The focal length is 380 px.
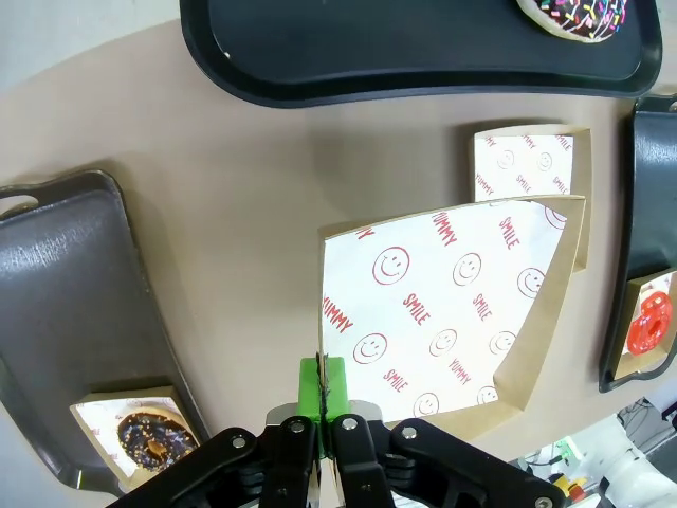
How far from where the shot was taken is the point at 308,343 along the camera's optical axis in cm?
36.0

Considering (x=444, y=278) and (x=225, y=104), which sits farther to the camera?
(x=225, y=104)

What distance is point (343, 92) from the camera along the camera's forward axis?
272 millimetres

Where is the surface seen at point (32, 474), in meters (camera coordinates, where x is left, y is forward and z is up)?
(0.481, 0.409, -0.342)

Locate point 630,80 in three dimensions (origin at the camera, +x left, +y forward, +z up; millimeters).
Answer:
(-319, 286, 193)

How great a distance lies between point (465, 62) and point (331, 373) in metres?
0.282

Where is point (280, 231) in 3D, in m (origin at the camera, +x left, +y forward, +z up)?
(0.043, 0.320, 0.026)

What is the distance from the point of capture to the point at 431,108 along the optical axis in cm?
29.7

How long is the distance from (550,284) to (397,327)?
94mm

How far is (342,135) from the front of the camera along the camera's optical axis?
0.979 ft

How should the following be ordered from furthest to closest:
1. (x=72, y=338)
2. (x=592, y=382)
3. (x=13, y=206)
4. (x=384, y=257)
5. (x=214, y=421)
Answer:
(x=592, y=382)
(x=214, y=421)
(x=72, y=338)
(x=13, y=206)
(x=384, y=257)

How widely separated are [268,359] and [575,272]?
0.325 meters

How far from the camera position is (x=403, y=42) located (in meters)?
0.274

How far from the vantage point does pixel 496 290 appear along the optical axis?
0.175 m

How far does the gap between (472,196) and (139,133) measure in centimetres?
28.9

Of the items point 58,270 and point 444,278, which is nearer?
point 444,278

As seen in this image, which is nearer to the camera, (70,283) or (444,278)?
(444,278)

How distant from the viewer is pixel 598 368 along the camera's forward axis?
43.7cm

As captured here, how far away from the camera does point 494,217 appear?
0.157 metres

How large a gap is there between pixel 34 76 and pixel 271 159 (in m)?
0.241

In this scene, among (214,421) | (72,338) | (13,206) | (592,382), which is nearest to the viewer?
(13,206)

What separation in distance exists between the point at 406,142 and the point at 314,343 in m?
0.202

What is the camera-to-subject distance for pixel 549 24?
24.6 centimetres
